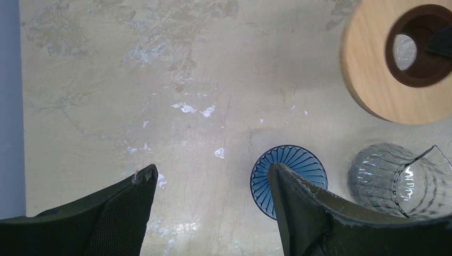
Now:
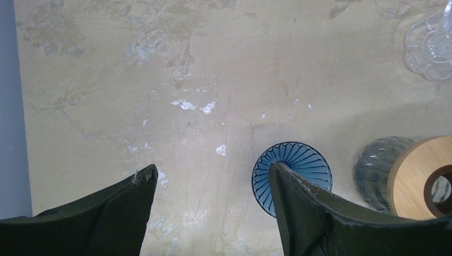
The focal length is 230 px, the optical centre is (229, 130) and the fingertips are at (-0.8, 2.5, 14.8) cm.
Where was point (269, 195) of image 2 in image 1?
[268, 196]
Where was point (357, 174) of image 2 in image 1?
[351, 179]
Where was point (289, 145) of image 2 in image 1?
[287, 148]
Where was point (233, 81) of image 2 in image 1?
[233, 87]
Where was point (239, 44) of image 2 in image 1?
[239, 51]
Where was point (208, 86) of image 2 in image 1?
[208, 90]
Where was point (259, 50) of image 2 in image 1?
[258, 58]
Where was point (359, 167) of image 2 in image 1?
[353, 172]
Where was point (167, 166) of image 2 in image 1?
[166, 168]
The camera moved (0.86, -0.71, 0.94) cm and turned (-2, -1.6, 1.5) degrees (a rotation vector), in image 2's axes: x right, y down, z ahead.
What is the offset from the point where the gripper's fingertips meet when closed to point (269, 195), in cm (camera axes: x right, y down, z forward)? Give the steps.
In image 1: (268, 196)
Lens distortion: small
Corrected for the turn = (268, 196) rotated by (2, 1.6, -1.5) degrees = (276, 187)
Disparity in y = 187 - 195 = -8 px, too small to triangulate
Estimated depth ≈ 26.5 cm
Right of the camera = (x - centre x) · depth / focal length = (269 - 229) · 26.5 / 230 = 4.6 cm
Down from the camera = (y - centre y) · depth / focal length = (195 - 130) · 26.5 / 230 = 7.5 cm
Offset = (right, down, depth) - fingertips = (4.6, 7.5, 26.5) - (-0.8, 2.5, 14.8) = (5.4, 5.0, 11.7) cm
Between the fingers? no
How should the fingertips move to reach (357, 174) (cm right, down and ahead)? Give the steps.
In image 1: (351, 179)
Lens distortion: small
Corrected for the turn = (351, 179) rotated by (2, 1.6, -1.5) degrees = (360, 168)
Disparity in y = 168 - 174 = -6 px, too small to triangulate
Estimated depth ≈ 32.8 cm
Right of the camera = (x - centre x) · depth / focal length = (357 - 229) · 32.8 / 230 = 18.3 cm
Down from the camera = (y - centre y) · depth / focal length = (174 - 130) · 32.8 / 230 = 6.3 cm
Offset = (right, down, depth) - fingertips = (18.3, 6.3, 32.8) - (-0.8, 2.5, 14.8) = (19.1, 3.8, 18.0) cm
Between the fingers? no
